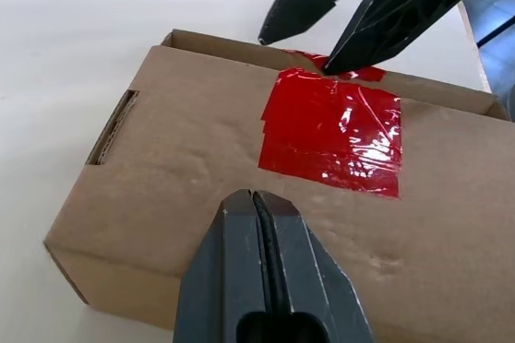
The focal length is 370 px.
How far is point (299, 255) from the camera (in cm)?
6.5
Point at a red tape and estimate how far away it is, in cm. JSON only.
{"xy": [331, 130], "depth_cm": 12.4}
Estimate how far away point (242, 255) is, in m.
0.064
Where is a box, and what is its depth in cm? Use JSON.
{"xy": [429, 256], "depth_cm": 9.7}
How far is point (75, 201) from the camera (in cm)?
10.2
